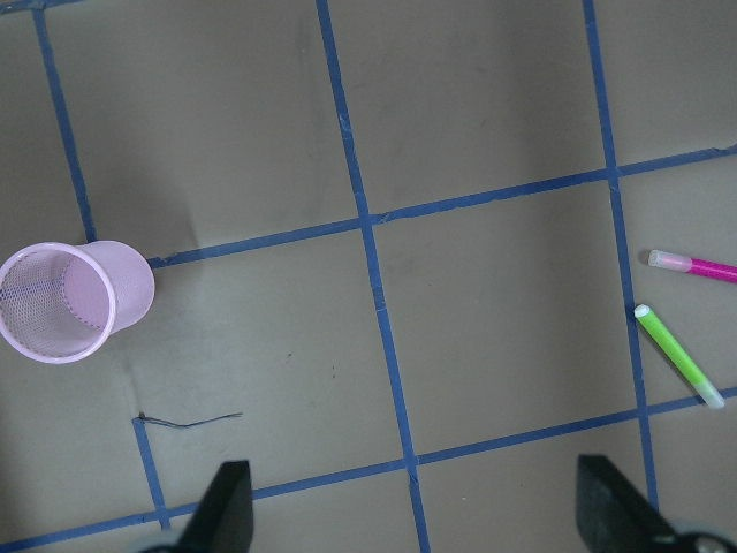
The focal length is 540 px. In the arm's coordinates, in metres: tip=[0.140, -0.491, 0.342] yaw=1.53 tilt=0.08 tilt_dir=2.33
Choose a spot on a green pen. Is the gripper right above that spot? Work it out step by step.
Green pen: at (646, 316)
Going straight down, the gripper lands at: (364, 318)
Gap right in the image ≈ 0.268 m
Gap up in the image ≈ -0.005 m
Image right, in the arm's axes = (cos(yaw), sin(yaw)) = (cos(1.53), sin(1.53)) = (0.041, 0.999)
Image up, in the arm's axes = (-sin(yaw), cos(yaw)) = (-0.999, 0.041)
Move = gap right × image right + gap up × image up = 0.268 × (0.041, 0.999) + (-0.005) × (-0.999, 0.041) = (0.016, 0.268) m
Target = tip + move = (0.140, -0.491) + (0.016, 0.268) = (0.156, -0.223) m
Length of the move = √(0.016² + 0.268²) = 0.268 m
Lined up (within 0.02 m)? 0.268 ≥ 0.02, so no
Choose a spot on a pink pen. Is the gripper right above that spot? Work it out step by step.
Pink pen: at (663, 259)
Going straight down, the gripper lands at: (364, 318)
Gap right in the image ≈ 0.287 m
Gap up in the image ≈ 0.049 m
Image right, in the arm's axes = (cos(yaw), sin(yaw)) = (cos(1.53), sin(1.53)) = (0.041, 0.999)
Image up, in the arm's axes = (-sin(yaw), cos(yaw)) = (-0.999, 0.041)
Move = gap right × image right + gap up × image up = 0.287 × (0.041, 0.999) + 0.049 × (-0.999, 0.041) = (-0.037, 0.289) m
Target = tip + move = (0.140, -0.491) + (-0.037, 0.289) = (0.103, -0.202) m
Length of the move = √((-0.037)² + 0.289²) = 0.291 m
Lined up (within 0.02 m)? 0.291 ≥ 0.02, so no
